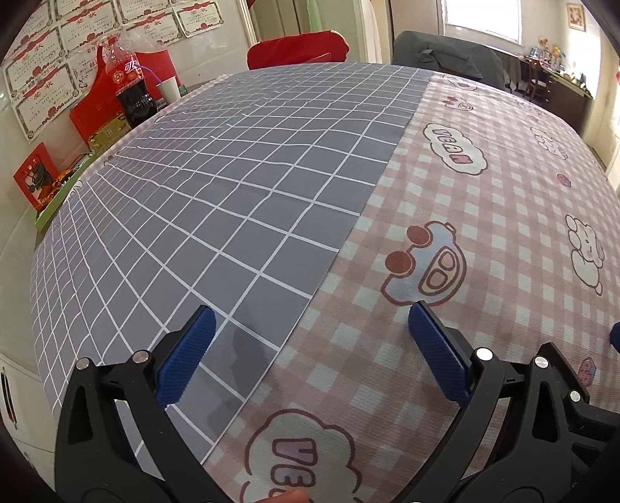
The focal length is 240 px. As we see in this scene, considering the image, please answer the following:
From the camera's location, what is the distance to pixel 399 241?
0.144m

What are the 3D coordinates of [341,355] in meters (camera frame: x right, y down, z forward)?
(0.015, 0.057, 0.106)

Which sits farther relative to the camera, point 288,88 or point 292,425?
point 288,88

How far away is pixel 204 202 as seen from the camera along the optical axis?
0.203m

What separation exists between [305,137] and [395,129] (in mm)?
99

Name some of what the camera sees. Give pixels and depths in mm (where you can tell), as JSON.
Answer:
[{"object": "pink checked cloth", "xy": [484, 232], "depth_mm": 135}, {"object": "grey grid cloth", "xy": [240, 186], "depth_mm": 207}, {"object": "red box", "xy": [92, 112]}, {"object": "white paper cup", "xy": [170, 87], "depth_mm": 541}, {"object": "cola bottle", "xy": [129, 89]}]

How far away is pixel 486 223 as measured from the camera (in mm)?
140

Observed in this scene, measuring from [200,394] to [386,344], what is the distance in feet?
0.337

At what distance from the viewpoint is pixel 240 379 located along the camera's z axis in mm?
104

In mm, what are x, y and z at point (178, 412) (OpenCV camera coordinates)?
(-74, 97, 92)

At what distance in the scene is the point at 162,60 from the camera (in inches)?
20.69

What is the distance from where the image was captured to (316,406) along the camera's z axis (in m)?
0.091

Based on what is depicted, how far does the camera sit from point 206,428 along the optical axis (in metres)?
0.086

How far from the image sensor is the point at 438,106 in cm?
26.7

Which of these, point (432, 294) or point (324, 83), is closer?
point (432, 294)

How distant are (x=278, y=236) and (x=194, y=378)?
0.107m

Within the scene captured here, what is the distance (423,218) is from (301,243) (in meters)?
0.086

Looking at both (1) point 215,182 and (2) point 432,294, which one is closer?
(2) point 432,294
